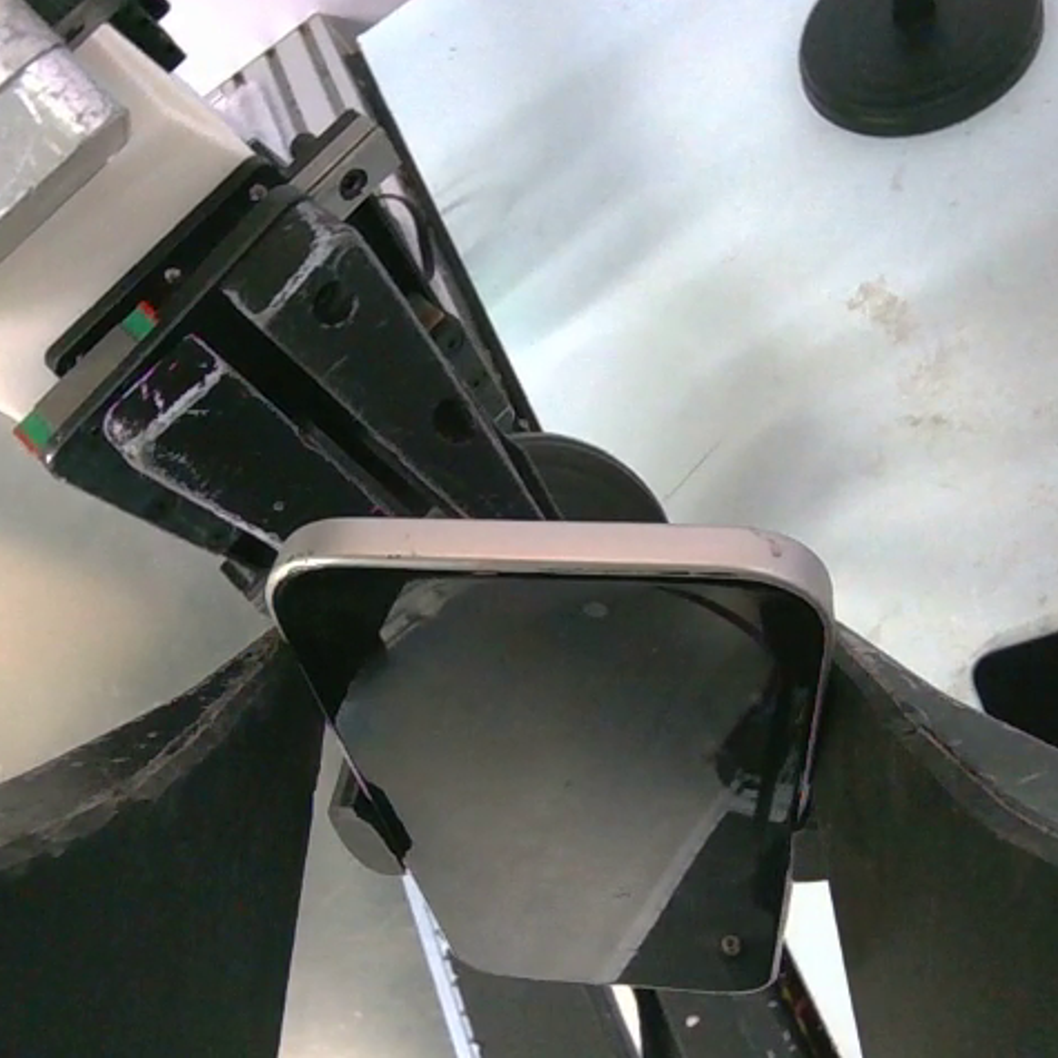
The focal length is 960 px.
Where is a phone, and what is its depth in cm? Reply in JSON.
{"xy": [566, 669], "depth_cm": 12.7}
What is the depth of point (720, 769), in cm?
13.5
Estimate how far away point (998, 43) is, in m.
0.442
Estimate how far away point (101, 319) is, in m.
0.154
